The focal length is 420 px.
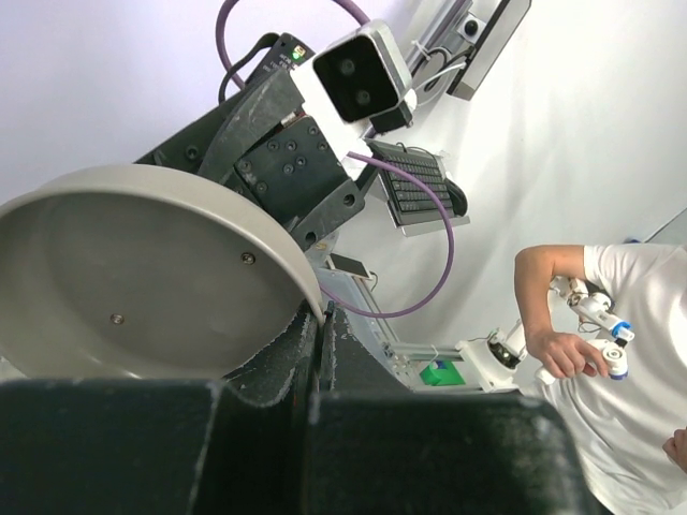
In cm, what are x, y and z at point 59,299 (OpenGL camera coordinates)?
(-10.3, -1.5, -15.2)

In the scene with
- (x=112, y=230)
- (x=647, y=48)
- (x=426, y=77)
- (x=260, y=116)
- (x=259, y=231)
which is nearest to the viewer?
(x=259, y=231)

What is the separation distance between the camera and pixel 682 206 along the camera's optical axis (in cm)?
160.2

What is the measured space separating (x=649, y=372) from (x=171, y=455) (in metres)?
1.04

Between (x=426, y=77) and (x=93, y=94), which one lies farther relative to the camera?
(x=426, y=77)

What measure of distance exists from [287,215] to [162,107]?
540mm

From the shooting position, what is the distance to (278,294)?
0.15m

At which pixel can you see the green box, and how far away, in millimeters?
[435,374], 995 millimeters

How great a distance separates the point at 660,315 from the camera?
2.617ft

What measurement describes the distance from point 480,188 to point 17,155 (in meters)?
0.99

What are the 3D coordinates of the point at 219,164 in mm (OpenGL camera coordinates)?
(-56, 44, -191)

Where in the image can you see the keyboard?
(415,191)

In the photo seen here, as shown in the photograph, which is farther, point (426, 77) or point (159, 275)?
point (426, 77)

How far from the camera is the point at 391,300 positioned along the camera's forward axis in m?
1.33

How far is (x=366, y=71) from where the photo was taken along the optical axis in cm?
22.3

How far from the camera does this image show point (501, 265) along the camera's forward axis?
1.39m

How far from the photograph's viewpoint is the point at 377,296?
4.248 ft

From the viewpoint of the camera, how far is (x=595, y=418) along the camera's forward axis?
92.6 centimetres

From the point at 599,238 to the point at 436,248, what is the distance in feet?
2.34
